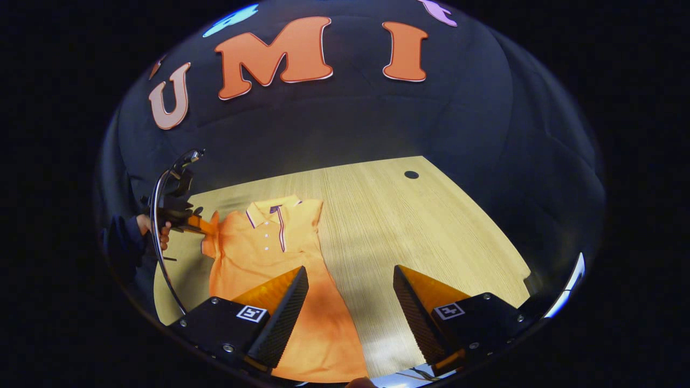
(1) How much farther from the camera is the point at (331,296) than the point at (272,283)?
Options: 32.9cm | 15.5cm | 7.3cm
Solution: 15.5cm
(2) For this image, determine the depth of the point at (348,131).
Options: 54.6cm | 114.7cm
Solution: 54.6cm
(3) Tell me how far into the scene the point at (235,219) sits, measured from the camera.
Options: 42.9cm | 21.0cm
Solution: 42.9cm
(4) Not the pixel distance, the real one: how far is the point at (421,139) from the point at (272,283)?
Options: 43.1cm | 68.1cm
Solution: 68.1cm
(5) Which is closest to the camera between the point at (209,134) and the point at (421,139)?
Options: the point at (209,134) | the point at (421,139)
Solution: the point at (209,134)
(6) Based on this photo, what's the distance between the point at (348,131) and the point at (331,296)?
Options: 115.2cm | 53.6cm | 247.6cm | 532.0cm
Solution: 53.6cm
